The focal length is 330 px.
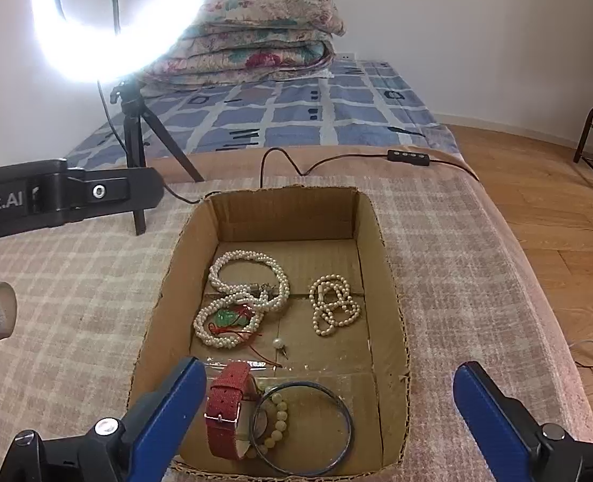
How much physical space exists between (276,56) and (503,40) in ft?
3.773

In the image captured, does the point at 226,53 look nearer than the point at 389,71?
Yes

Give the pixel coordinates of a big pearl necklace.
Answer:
[246,277]

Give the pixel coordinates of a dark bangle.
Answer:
(349, 423)

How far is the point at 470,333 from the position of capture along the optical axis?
253mm

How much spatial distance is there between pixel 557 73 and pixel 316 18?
1.388m

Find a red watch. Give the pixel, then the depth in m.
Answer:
(228, 408), 0.165 m

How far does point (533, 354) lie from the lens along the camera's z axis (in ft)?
0.720

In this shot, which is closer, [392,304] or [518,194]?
[392,304]

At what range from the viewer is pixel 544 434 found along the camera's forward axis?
54mm

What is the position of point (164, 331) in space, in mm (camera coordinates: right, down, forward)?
(-102, 67, 232)

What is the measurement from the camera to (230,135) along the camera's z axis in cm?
66.6

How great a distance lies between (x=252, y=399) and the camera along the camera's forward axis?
8.31 inches

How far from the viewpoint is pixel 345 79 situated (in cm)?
102.8

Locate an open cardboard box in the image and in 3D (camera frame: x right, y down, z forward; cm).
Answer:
[281, 216], at (-1.6, -2.6, 34.6)

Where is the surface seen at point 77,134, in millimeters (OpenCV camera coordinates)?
(-677, -337, 812)

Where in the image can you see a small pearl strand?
[334,304]

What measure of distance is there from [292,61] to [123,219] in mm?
822

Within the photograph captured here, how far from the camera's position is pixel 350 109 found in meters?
0.750

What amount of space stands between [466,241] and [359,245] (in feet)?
0.430

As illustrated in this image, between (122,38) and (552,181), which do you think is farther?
(552,181)

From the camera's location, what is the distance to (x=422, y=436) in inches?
7.66

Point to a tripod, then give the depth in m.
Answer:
[131, 146], 0.382 m
